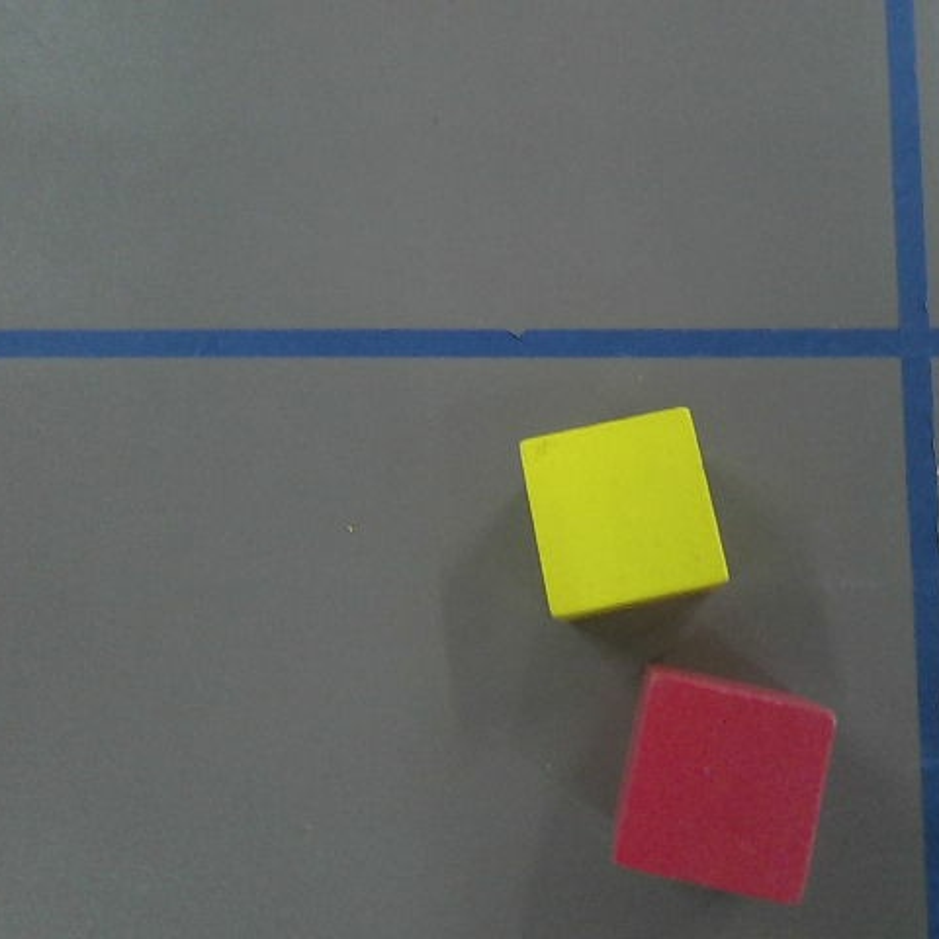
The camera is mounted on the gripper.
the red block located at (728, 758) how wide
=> ~5.1 cm
